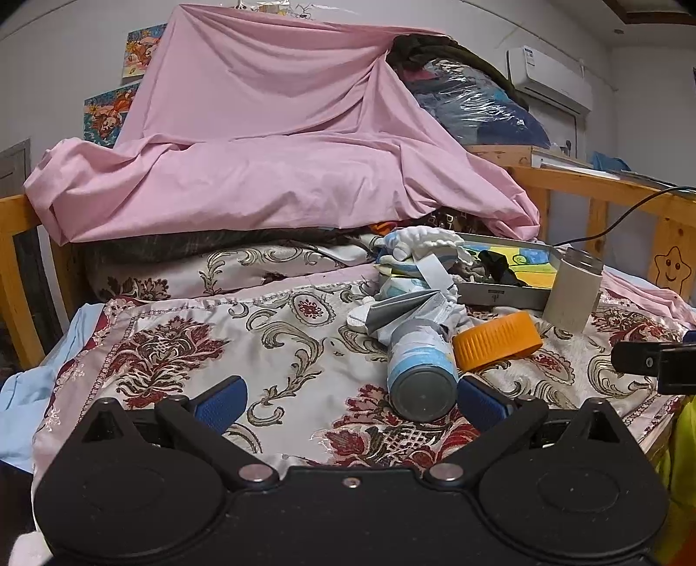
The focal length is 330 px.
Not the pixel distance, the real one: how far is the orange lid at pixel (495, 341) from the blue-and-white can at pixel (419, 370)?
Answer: 12.8 centimetres.
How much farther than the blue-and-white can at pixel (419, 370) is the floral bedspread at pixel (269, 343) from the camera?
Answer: 13.2 centimetres.
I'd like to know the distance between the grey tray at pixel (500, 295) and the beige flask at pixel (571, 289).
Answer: 11.1 centimetres.
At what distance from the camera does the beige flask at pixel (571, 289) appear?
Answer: 35.7 centimetres.
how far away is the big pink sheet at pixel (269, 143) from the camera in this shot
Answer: 68.7 centimetres.
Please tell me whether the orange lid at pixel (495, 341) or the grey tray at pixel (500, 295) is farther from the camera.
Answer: The grey tray.
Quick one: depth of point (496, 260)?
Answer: 46.9 centimetres.
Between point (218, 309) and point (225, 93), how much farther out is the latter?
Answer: 62.8 centimetres.
